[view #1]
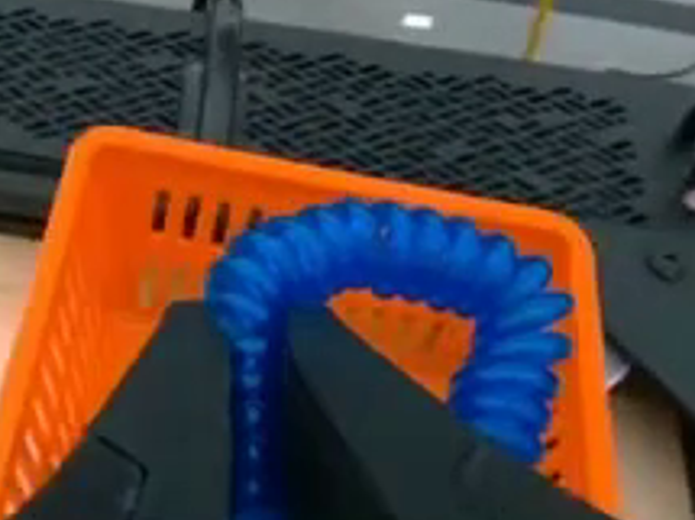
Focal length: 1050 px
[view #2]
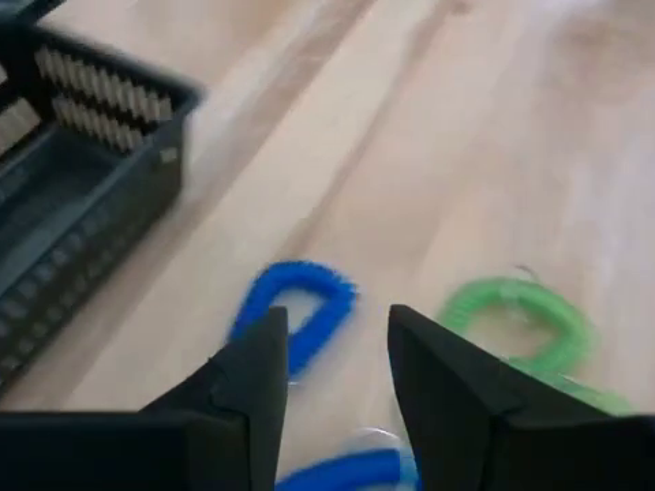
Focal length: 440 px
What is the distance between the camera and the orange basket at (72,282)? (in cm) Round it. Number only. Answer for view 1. 21
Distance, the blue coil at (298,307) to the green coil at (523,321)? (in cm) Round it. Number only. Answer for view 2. 9
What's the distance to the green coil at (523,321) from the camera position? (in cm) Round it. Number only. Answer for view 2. 18
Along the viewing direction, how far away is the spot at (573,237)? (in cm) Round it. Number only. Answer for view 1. 24
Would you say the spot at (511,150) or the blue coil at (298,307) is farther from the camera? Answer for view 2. spot at (511,150)
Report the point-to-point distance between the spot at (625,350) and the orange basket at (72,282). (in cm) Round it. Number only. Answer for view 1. 14
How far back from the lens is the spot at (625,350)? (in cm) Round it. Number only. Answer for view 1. 27
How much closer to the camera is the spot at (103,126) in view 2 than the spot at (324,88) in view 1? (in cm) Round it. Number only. 49
